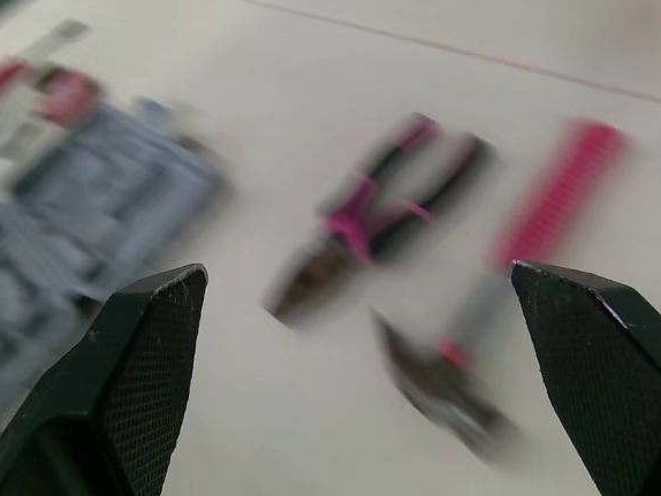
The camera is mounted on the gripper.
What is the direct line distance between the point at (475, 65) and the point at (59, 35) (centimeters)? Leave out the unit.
54.1

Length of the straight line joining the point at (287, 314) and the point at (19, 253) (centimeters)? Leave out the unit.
23.7

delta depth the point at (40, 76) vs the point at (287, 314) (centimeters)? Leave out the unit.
27.1

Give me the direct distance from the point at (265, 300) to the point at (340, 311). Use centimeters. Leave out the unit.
4.7

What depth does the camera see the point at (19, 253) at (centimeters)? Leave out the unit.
33.6

